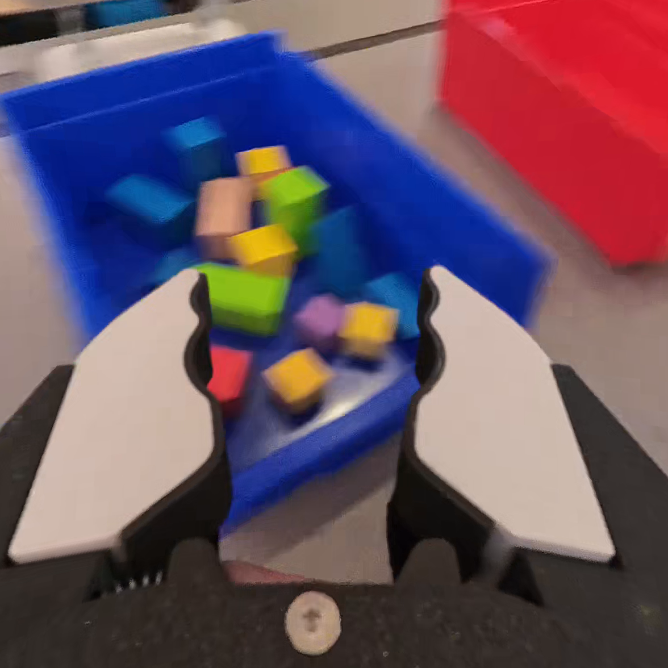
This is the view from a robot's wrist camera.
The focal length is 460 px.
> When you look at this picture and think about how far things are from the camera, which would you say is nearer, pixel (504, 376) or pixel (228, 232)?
Pixel (504, 376)
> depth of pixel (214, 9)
46.1 cm
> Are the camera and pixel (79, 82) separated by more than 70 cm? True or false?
False
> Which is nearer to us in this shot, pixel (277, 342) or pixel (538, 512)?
Pixel (538, 512)
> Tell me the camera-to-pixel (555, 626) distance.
5.2 cm
